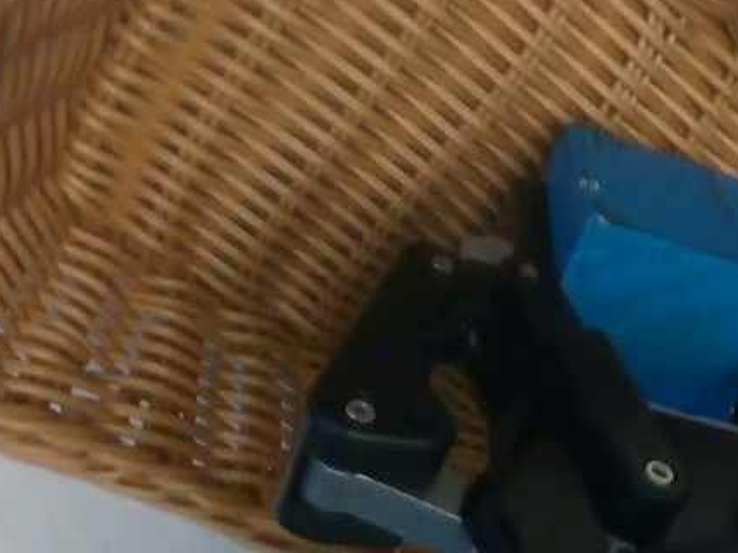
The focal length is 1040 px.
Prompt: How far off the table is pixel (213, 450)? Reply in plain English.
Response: It's 5.4 cm up.

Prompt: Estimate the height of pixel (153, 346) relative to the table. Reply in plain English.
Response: It's 3.4 cm up.

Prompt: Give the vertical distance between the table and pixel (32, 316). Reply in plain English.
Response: Its height is 4.1 cm.

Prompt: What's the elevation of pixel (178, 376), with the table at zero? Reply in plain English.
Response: Its height is 4.0 cm.

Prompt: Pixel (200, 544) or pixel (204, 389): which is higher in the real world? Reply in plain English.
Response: It's pixel (204, 389).

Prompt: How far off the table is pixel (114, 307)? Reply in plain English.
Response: It's 2.9 cm up.

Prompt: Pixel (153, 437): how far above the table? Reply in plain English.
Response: It's 5.9 cm up.

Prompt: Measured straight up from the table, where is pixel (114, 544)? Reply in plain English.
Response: It's 0.0 cm up.

